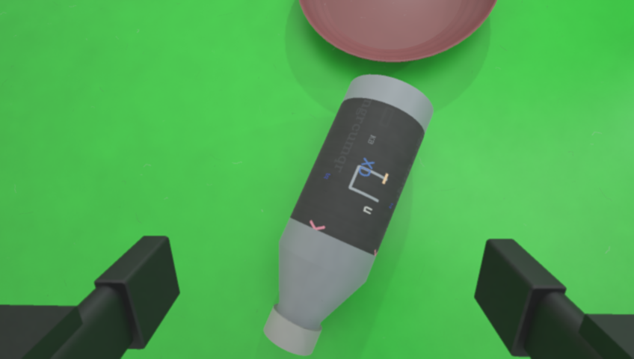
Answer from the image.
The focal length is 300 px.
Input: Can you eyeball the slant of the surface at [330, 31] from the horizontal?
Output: 35 deg
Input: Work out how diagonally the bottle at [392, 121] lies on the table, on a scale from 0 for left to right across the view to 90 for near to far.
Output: 66 deg
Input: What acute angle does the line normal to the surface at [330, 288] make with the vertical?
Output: 37 deg
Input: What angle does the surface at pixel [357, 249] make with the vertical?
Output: 54 deg
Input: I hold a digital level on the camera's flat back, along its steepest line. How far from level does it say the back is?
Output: 14 deg
